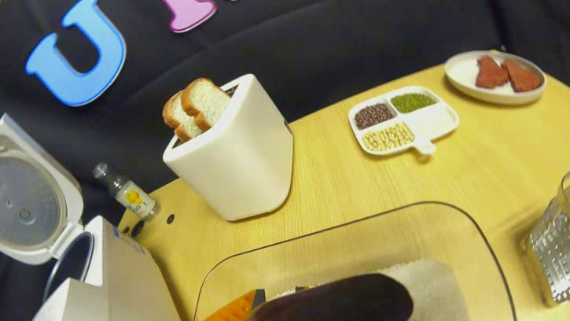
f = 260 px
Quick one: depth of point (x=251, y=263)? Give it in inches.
It's about 11.8 inches away.
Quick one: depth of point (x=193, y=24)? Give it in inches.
Point (x=193, y=24) sits about 18.3 inches away.
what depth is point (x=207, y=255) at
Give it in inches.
That's 14.0 inches.
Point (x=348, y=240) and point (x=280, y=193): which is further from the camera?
Point (x=280, y=193) is farther.
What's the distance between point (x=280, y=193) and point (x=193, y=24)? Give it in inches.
Close to 18.3 inches.
